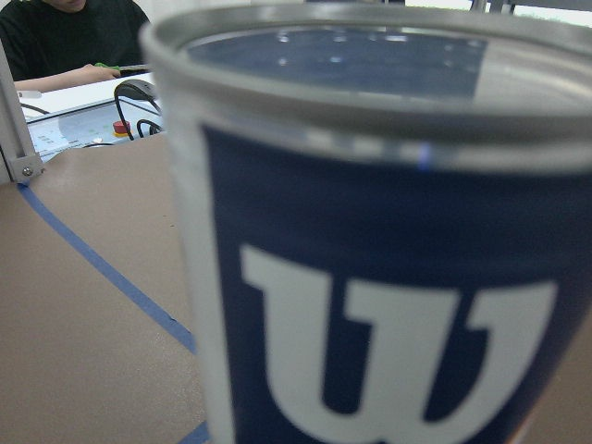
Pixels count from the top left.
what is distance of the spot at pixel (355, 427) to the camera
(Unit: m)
It's 0.134 m away.
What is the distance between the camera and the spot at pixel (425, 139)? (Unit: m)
That's 0.125 m.
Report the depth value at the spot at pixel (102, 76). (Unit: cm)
The camera is 128.6 cm from the spot at pixel (102, 76).
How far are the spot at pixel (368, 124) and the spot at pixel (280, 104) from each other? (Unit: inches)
Roughly 1.1 in in a straight line.
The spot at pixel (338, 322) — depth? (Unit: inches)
4.8 in or so.
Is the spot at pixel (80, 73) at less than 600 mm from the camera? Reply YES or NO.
NO
